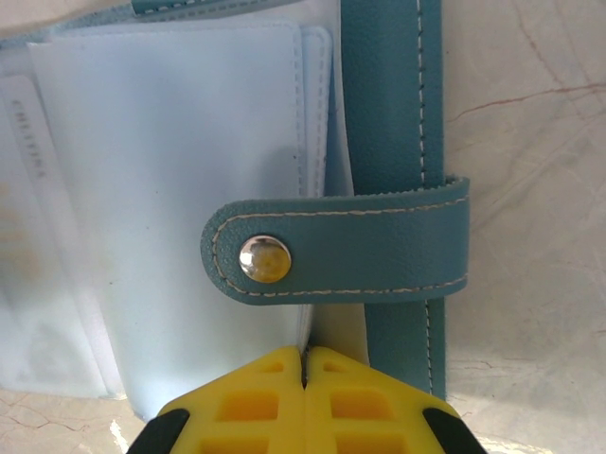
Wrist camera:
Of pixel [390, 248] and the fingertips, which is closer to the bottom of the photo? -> The fingertips are closer to the bottom edge than pixel [390, 248].
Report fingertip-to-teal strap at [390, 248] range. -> Estimated at 4.4 cm.
